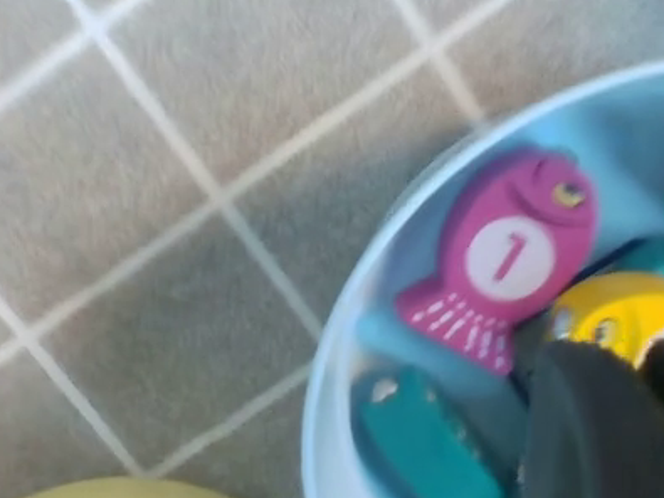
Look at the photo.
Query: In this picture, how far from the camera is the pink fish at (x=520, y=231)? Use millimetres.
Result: Approximately 180 mm.
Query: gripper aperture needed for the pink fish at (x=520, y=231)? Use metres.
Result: Approximately 0.023 m.
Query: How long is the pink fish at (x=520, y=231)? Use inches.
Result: Approximately 1.6 in.
